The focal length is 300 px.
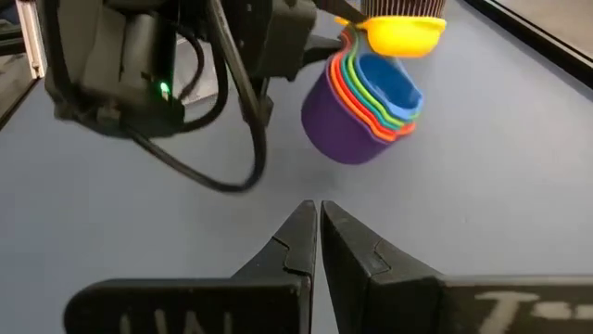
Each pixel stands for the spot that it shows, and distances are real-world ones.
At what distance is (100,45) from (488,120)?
33.4 cm

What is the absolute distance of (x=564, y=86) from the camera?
33.0cm

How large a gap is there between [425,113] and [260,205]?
0.201m

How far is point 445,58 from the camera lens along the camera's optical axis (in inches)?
15.51

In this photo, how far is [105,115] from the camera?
14.5 cm

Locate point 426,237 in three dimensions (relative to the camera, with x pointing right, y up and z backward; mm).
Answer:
(101, -52, -229)

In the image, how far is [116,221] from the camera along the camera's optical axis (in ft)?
0.894

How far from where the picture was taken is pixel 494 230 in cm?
22.7

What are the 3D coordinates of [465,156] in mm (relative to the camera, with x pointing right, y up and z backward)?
(159, 12, -279)

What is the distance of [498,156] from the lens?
27.5 cm

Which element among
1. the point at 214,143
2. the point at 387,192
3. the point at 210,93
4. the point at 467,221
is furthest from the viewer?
the point at 210,93

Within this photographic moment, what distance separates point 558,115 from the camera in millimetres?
301

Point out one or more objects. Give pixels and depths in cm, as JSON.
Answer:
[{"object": "purple cup", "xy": [338, 125], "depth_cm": 21.3}]

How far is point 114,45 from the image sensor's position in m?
0.143

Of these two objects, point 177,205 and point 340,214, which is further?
point 177,205

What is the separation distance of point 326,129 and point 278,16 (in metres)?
0.088

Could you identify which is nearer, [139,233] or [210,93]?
[139,233]

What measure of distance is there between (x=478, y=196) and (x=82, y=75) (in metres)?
0.277
